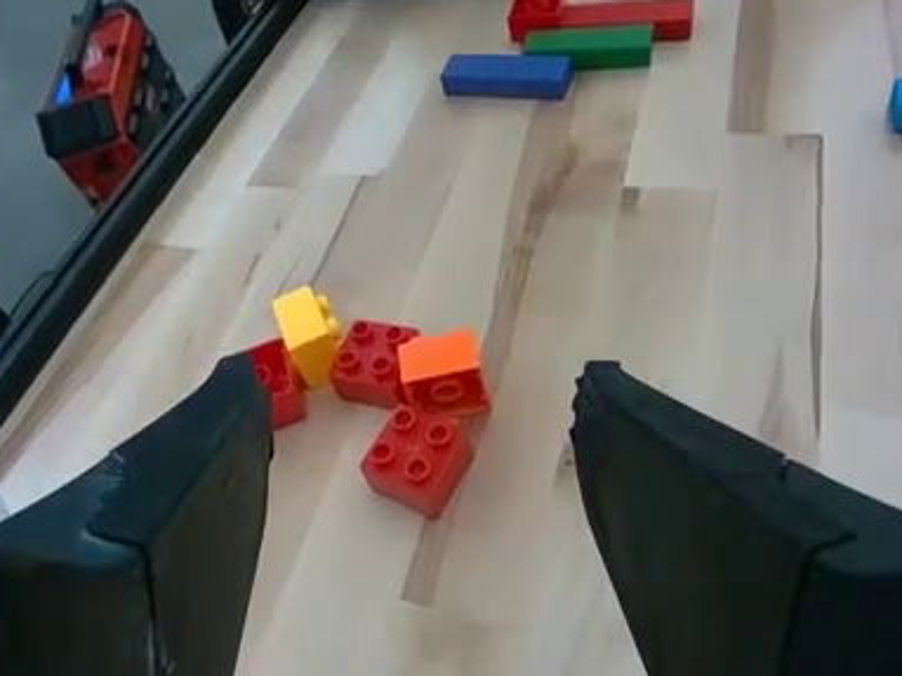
Question: Starting at the camera, which would the arm touch after the shorter straight move, the blue bar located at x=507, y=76 or the long red block located at x=420, y=455?
Answer: the long red block

Question: Trimming the image upward from its lower edge, which of the long red block located at x=420, y=455 or the blue bar is the last to be trimmed off?
Answer: the blue bar

Question: Cropping away the lower part of the picture bit by bit, which of the long red block located at x=420, y=455 or the blue bar is the last to remain?
Answer: the blue bar

